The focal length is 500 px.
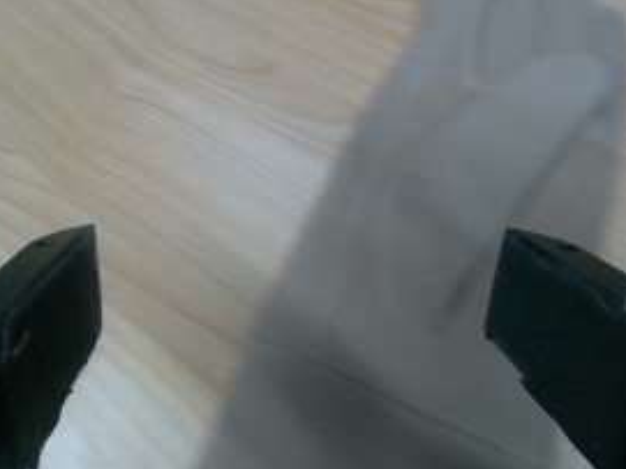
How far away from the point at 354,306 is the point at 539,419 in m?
0.060

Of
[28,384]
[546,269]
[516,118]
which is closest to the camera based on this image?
[28,384]

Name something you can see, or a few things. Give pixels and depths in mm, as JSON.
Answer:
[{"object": "glove", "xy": [449, 243], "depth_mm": 174}]

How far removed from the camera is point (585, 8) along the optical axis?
0.213m

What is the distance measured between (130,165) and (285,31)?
0.088m

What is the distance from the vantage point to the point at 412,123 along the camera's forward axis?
7.64 inches

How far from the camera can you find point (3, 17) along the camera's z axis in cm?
22.7

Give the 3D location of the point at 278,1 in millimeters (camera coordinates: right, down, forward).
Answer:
(-16, -104, 223)

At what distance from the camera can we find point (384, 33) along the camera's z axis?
0.212 metres

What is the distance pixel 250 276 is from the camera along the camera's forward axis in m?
0.171

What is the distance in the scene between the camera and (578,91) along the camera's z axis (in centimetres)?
19.7

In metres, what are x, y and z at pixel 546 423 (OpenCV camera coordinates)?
(0.065, 0.053, 0.151)

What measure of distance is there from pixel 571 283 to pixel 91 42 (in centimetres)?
21.8

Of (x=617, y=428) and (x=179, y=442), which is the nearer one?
(x=617, y=428)

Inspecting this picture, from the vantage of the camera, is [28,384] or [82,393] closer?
[28,384]

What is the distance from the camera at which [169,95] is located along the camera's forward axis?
8.02 inches

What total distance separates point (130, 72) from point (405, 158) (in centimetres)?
12.2

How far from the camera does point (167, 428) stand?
0.151 metres
